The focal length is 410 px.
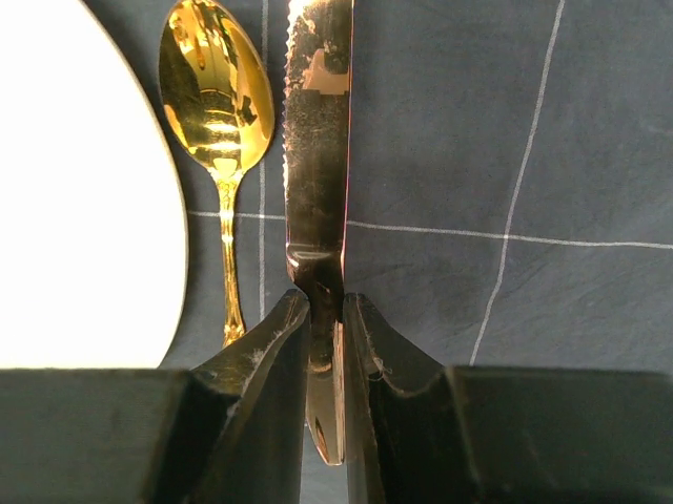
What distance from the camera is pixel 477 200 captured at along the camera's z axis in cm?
14.2

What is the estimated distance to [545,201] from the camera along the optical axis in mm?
142

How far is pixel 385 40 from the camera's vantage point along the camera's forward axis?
12.4 centimetres

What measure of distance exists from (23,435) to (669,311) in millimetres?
197

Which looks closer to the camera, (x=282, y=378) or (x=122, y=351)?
(x=282, y=378)

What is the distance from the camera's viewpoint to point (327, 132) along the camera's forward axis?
121mm

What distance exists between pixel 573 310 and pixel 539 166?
0.060 meters

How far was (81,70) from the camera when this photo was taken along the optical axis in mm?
123

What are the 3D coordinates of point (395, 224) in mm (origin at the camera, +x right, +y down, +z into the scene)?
(22, -9, 147)

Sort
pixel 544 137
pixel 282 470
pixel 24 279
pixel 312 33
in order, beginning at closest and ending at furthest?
pixel 282 470 < pixel 312 33 < pixel 544 137 < pixel 24 279

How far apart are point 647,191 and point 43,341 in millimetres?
232

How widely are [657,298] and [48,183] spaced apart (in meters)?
0.224

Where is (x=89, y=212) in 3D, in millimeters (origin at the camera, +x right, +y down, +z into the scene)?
(-85, -13, 143)

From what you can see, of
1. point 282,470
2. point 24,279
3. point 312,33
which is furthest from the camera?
point 24,279

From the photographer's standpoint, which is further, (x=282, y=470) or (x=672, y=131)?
(x=672, y=131)

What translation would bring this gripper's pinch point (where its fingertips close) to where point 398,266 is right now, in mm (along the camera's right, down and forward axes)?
(26, -12, 4)

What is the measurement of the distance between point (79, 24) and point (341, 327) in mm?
123

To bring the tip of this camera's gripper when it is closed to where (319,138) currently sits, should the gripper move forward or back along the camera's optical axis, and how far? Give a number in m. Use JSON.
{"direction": "back", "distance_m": 0.028}

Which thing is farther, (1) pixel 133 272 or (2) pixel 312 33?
(1) pixel 133 272

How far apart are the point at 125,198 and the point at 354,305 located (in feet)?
0.282

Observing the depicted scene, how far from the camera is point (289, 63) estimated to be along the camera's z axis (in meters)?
0.114

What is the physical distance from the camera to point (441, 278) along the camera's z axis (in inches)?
6.08

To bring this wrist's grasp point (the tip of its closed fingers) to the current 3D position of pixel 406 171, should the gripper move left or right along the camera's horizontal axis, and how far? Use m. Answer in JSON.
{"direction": "right", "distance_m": 0.027}

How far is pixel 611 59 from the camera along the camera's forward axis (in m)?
0.124

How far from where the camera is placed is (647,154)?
0.134 meters

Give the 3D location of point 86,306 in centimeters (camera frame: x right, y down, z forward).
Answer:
(-9.5, 2.2, 15.8)

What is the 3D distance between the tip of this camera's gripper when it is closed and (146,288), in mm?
67
